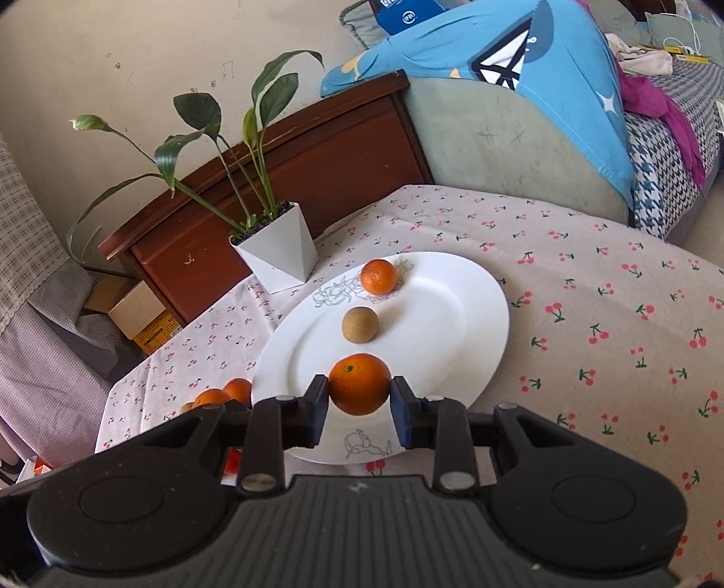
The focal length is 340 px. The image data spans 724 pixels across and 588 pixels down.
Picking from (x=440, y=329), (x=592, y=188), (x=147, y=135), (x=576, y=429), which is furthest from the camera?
(x=147, y=135)

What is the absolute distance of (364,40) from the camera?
0.547 metres

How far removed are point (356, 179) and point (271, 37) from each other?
53.8cm

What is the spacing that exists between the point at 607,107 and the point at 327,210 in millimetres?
382

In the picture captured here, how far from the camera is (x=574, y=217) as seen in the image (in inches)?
9.95

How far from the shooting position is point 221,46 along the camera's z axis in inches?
22.90

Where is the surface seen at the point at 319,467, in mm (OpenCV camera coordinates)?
(-24, 100, 191)

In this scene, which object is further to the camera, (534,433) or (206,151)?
(206,151)

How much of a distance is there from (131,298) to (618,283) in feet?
2.181

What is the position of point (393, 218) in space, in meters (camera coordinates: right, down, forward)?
(0.046, -0.110, 0.421)

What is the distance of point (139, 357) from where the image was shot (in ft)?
1.841

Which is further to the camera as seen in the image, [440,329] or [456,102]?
[456,102]

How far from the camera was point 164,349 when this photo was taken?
421mm

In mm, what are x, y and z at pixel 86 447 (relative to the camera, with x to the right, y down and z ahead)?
(-504, 266, 431)

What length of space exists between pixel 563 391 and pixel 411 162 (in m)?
0.426

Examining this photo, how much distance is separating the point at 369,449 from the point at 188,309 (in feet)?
1.211

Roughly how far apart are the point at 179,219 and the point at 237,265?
104 millimetres

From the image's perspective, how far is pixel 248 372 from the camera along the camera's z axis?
299mm

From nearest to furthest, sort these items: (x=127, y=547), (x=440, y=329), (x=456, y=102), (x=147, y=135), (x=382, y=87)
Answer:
(x=127, y=547) → (x=440, y=329) → (x=456, y=102) → (x=382, y=87) → (x=147, y=135)

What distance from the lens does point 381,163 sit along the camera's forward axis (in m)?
0.468

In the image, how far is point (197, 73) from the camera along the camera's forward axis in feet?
1.944

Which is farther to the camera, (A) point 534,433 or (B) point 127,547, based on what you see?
(A) point 534,433

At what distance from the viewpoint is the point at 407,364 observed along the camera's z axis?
0.221 meters
